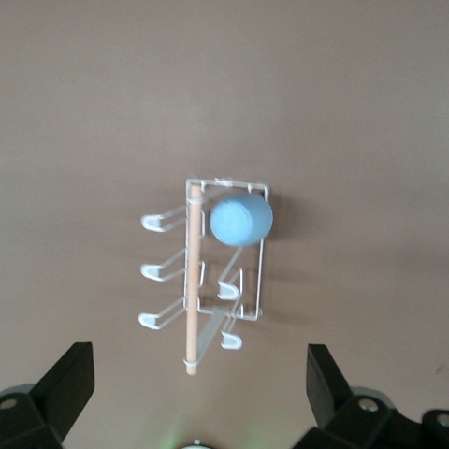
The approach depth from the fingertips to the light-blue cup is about 10.8 inches.
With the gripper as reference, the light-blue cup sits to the right.
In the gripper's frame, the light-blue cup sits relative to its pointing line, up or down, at 1.9 inches up.
